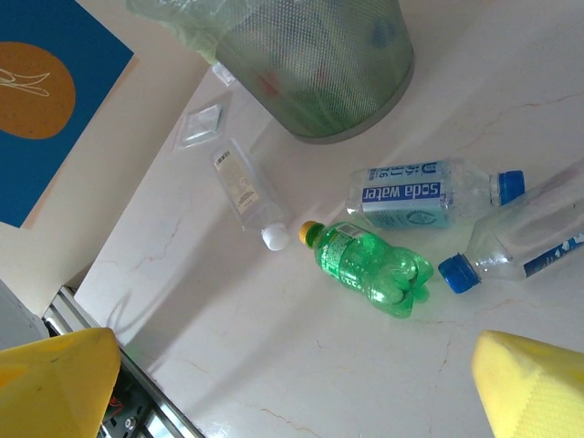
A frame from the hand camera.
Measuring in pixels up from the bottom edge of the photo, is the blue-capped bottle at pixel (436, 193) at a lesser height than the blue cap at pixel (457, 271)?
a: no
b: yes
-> a
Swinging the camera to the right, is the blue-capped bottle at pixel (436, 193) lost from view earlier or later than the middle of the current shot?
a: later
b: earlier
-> a
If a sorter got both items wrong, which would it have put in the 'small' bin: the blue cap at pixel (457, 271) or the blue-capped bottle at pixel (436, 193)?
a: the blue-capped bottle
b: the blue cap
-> a
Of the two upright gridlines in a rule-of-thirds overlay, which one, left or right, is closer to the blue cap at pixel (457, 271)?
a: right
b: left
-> a
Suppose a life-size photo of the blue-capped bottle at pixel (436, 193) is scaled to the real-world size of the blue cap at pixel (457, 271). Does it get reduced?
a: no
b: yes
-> b
